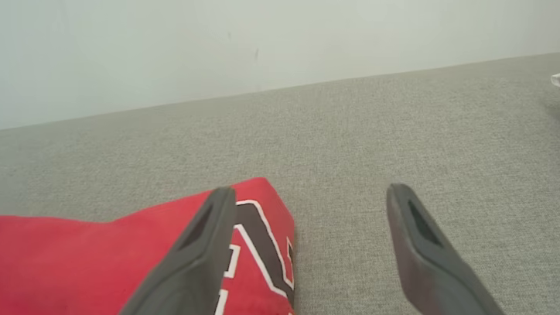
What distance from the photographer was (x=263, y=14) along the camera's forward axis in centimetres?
58.5

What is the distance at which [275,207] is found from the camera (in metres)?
0.21

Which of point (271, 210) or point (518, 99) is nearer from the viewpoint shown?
point (271, 210)

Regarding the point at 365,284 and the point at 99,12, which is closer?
the point at 365,284

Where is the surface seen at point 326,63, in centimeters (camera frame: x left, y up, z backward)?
(-7.3, 14.8, -60.7)

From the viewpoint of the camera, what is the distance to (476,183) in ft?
0.78

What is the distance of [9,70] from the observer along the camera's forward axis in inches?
26.55

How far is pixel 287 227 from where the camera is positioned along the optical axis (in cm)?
21.0

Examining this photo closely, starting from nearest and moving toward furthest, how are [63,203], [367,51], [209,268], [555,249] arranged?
[209,268] → [555,249] → [63,203] → [367,51]

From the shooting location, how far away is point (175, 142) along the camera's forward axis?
364 millimetres

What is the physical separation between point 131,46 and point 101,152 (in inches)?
12.46

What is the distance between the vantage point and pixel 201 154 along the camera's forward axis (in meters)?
0.34

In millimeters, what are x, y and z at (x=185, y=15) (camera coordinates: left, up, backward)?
(137, 208, -599)

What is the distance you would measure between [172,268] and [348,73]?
56.6cm

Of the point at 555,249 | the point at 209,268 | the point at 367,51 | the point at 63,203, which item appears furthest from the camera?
the point at 367,51

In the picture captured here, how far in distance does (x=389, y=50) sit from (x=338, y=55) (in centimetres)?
7.9

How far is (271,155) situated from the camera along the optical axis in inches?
12.29

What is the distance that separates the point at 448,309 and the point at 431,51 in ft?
1.91

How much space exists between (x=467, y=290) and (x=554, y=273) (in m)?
0.15

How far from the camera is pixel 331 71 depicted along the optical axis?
24.09 inches

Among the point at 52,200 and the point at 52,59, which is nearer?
the point at 52,200

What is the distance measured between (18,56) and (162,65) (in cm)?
23.0

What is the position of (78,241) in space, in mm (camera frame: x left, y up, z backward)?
(102, -43, -203)
